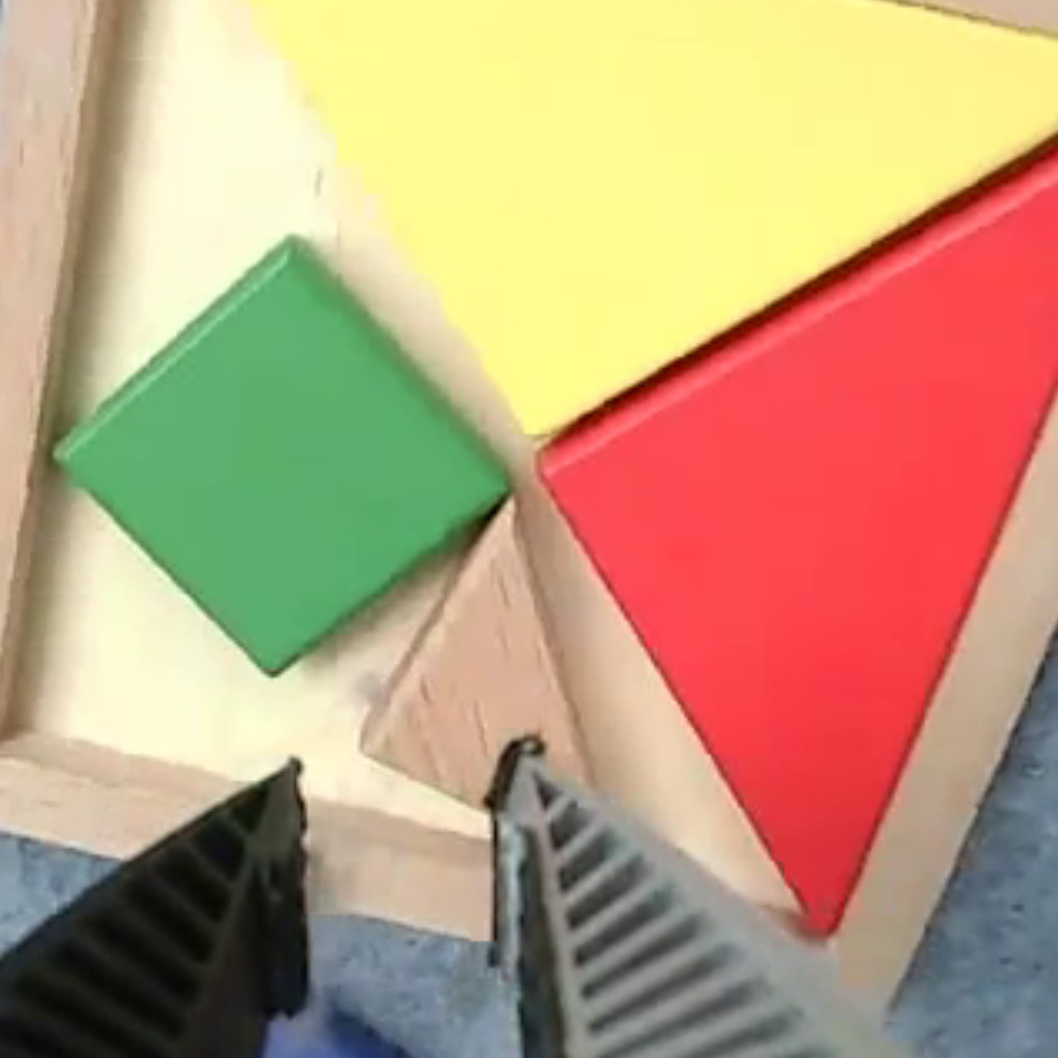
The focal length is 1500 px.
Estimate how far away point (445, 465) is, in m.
0.159
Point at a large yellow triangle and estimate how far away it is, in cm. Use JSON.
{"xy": [625, 111], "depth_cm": 14.7}
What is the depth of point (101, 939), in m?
0.105
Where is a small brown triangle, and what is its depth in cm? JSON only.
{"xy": [475, 685], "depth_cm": 16.0}
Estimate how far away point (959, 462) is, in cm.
15.7
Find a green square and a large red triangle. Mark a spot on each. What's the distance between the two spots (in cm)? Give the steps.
Green square: pixel (285, 452), depth ≈ 16.0 cm
Large red triangle: pixel (859, 515), depth ≈ 16.0 cm
Offset in the image plane ≈ 6.1 cm
Depth offset = 16.0 - 16.0 = 0.0 cm
Total distance = √(offset in the image plane² + depth offset²) = √(6.1² + 0.0²) = 6.1 cm
